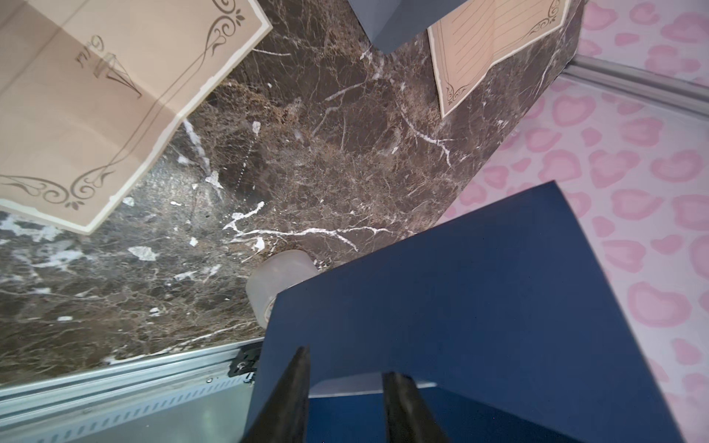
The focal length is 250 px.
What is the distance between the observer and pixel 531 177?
559 mm

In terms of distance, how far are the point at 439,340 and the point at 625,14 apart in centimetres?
62.8

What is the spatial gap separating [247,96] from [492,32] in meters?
0.308

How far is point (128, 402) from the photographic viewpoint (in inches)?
12.83

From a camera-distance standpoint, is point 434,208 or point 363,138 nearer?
point 363,138

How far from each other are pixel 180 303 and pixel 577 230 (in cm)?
33.8

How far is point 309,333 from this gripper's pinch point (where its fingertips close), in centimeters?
3.1

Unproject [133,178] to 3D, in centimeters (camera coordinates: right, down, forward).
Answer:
(-14.5, -2.7, 16.8)

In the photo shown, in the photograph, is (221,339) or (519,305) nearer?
(519,305)

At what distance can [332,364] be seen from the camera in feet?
0.338

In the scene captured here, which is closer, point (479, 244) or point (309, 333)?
point (479, 244)

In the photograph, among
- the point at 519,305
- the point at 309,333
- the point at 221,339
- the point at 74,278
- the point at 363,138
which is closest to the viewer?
the point at 519,305

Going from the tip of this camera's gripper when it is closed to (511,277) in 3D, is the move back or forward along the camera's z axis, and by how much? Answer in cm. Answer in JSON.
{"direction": "back", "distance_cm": 2.0}

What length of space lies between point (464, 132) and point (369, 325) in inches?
15.84

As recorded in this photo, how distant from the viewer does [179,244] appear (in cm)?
23.5

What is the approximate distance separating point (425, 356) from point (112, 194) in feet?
0.685

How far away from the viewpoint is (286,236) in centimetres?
31.1

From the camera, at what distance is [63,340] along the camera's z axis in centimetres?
22.6

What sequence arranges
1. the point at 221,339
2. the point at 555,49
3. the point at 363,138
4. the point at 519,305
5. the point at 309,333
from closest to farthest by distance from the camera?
the point at 519,305, the point at 309,333, the point at 363,138, the point at 221,339, the point at 555,49

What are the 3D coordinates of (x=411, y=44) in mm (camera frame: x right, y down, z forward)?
(66, -167, 250)

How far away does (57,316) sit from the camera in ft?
0.689

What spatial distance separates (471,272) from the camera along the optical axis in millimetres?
84

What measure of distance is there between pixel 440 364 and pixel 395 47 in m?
0.241

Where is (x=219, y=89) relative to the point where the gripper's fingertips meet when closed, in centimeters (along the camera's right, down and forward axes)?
(-9.3, -14.1, 8.5)

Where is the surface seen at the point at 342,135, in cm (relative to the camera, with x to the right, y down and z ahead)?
(-0.4, -8.7, 26.8)

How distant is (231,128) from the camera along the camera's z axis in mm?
201

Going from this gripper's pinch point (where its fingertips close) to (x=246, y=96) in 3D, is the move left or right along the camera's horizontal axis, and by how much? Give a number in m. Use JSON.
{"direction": "left", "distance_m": 0.078}
